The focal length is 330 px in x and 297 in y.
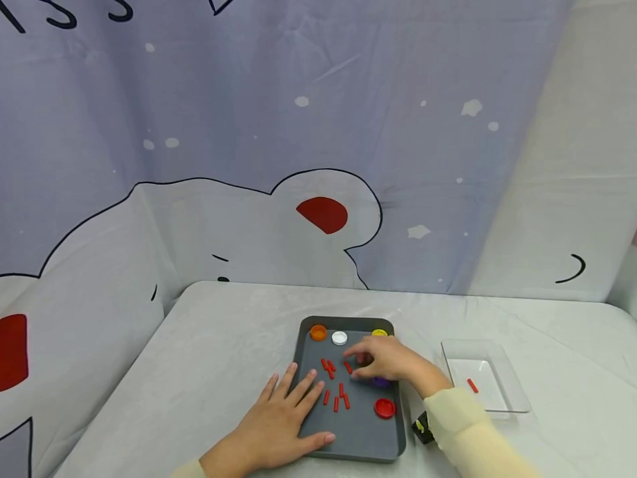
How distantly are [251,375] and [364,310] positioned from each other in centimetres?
27.9

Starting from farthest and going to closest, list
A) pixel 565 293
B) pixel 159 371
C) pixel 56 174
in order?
pixel 565 293, pixel 159 371, pixel 56 174

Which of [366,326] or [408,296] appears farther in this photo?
[408,296]

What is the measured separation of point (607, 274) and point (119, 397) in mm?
1007

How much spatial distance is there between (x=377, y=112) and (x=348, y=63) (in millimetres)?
91

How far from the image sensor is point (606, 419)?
53.1 centimetres

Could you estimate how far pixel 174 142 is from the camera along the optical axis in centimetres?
60.9

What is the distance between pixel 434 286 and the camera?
2.517 feet

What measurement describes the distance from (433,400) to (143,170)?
668 mm

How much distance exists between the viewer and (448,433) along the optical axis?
1.361 ft

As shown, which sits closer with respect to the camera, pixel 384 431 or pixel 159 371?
pixel 384 431

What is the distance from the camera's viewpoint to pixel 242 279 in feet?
2.761

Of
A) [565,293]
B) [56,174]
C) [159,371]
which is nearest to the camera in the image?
[56,174]

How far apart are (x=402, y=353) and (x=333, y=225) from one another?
1.014 feet

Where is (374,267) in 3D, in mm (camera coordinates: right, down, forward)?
(130, 75, 756)

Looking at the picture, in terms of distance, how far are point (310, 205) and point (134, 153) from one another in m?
0.355

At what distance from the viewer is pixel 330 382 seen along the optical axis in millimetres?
586

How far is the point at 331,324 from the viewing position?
682 millimetres

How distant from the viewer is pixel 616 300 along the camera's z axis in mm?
742

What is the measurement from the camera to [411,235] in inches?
26.90

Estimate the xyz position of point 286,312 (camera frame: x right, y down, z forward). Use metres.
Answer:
(-0.073, 0.186, 0.739)

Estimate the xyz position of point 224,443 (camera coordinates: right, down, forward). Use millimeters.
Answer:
(-123, 295, 421)

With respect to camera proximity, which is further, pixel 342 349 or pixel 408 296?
pixel 408 296
